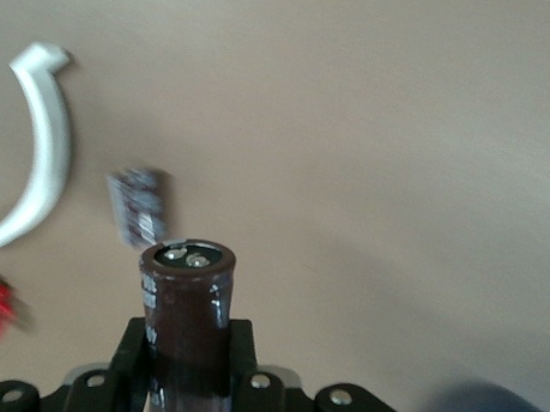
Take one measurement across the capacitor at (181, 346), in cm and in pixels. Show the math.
True size ≈ 2.4 cm
Edges: (149, 346), (229, 346)
Size in pixels = 229 − 149 = 80 px
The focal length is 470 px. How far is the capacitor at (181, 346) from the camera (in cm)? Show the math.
Distance = focal length × true size ÷ size in pixels = 470 × 2.4 ÷ 80 = 14.1 cm
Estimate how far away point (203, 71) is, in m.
0.292
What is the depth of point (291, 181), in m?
0.297
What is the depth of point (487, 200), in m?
0.277
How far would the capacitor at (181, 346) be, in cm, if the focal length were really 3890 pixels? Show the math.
Distance = focal length × true size ÷ size in pixels = 3890 × 2.4 ÷ 80 = 116.7 cm
